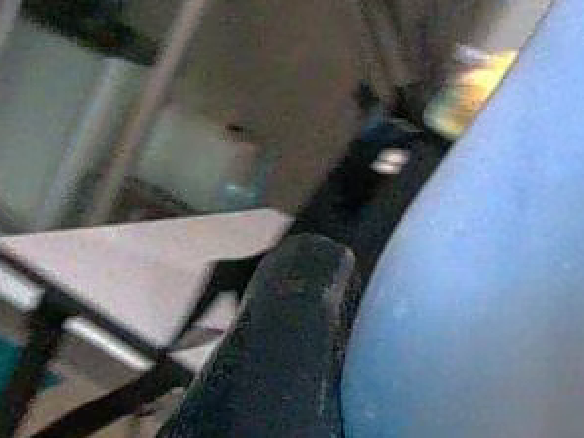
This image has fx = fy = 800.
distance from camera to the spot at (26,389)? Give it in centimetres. about 77.7 centimetres
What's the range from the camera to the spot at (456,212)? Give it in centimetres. about 6.0 centimetres
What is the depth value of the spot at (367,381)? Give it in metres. about 0.064 metres
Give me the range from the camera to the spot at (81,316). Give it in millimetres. about 690 millimetres
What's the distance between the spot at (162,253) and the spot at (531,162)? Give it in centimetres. about 81.7 centimetres
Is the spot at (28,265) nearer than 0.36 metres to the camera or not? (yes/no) no
